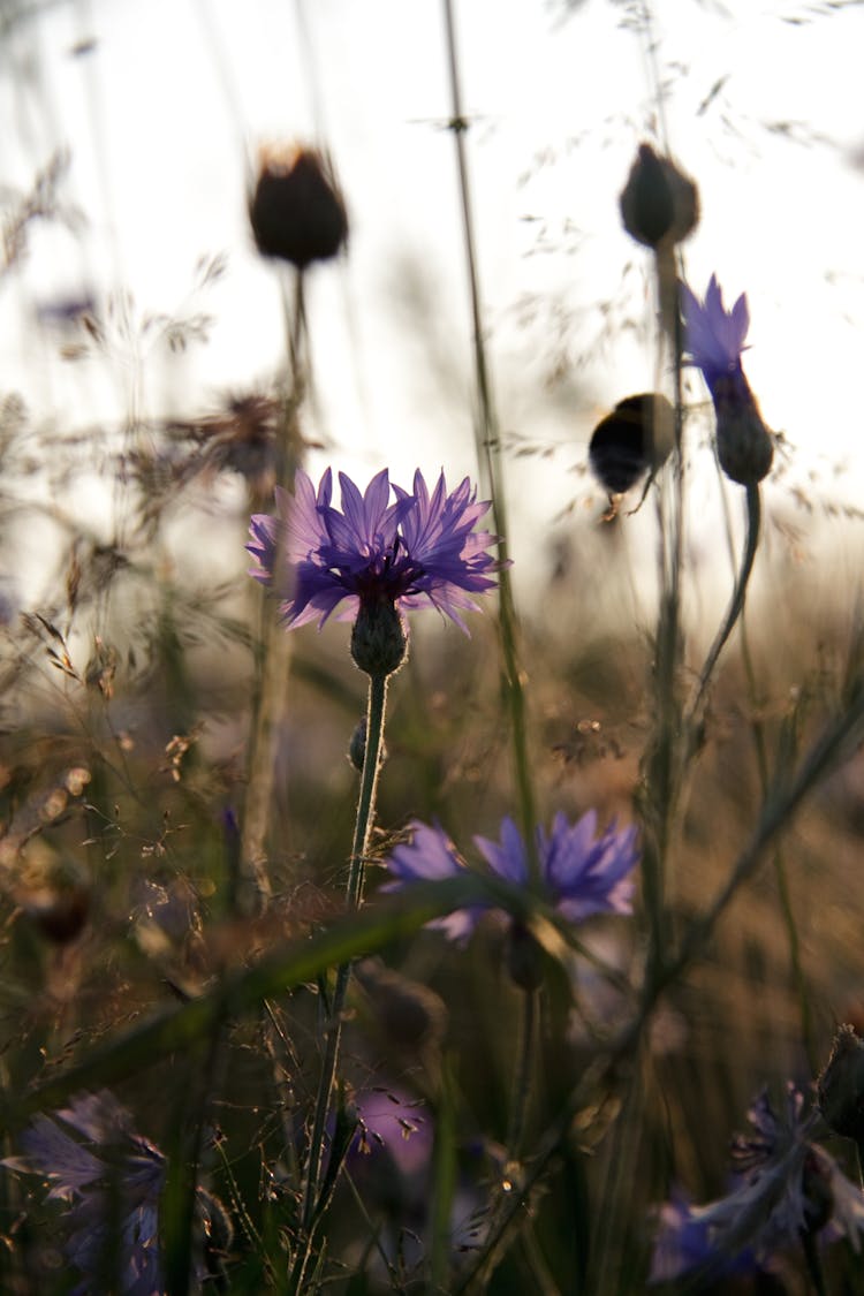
The estimated width of the thin green stem at pixel [667, 650] is 0.003 m.
The estimated length of the blurred purple flower at pixel [560, 859] is 0.043 m.
The longest side of the purple cornflower at pixel [373, 548] is approximately 0.042 m.
